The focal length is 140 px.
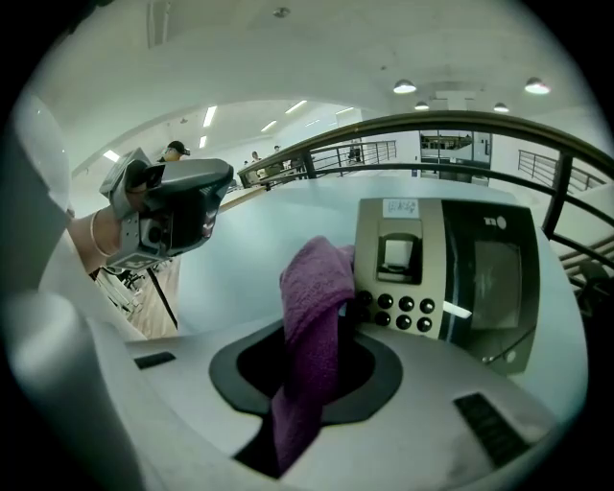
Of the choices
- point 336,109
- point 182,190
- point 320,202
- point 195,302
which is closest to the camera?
point 182,190

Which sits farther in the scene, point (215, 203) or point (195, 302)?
point (195, 302)

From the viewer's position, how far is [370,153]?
454.8cm

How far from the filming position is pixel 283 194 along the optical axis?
2.375 feet

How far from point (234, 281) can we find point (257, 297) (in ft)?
0.229

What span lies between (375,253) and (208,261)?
1.203 ft

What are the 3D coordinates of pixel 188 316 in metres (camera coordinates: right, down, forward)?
(-0.191, 0.119, 0.178)

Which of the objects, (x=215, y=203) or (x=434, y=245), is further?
(x=215, y=203)

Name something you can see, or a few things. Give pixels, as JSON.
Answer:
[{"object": "purple cloth", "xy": [311, 289]}, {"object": "dark railing", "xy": [452, 122]}]

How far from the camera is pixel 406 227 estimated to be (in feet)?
0.290

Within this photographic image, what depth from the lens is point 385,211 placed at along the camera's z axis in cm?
9.8

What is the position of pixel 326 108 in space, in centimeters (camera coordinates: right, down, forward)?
(71.1, -501.3, 426.1)

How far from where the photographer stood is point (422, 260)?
0.079 m

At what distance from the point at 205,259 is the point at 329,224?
1.055 feet

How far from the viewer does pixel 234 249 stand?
33.3 centimetres

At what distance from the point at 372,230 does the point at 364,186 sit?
503 mm

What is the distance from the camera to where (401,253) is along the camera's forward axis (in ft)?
0.301

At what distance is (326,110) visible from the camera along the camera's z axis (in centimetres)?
433.9
